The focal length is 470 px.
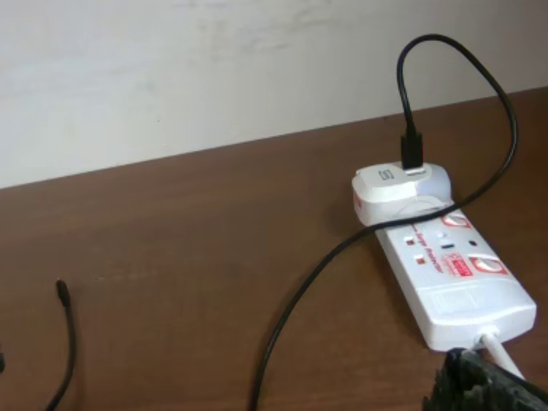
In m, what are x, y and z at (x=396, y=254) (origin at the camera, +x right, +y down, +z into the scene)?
(0.086, 0.035, 0.352)

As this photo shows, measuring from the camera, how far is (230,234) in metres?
0.44

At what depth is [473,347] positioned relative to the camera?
0.30 metres

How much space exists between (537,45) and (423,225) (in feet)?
1.22

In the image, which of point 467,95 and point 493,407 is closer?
point 493,407

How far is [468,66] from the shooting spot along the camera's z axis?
605 millimetres

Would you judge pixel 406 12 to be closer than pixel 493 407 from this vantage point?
No

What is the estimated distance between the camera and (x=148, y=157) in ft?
2.04

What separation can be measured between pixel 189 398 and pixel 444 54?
19.66 inches

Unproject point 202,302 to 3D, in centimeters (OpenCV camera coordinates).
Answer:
(-5.7, 7.6, 36.9)

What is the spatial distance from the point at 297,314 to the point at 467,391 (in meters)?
0.26

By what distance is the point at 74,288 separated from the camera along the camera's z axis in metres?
0.40

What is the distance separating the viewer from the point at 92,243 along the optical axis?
46.3 cm

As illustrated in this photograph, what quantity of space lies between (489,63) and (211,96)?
343 mm

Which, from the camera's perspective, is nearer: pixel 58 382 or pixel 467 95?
pixel 58 382

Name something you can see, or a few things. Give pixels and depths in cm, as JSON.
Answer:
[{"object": "strip", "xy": [454, 283], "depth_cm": 31.7}, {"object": "small white block", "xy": [394, 189], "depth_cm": 36.7}]

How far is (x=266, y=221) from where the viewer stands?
0.46 metres

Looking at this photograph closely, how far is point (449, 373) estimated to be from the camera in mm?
97
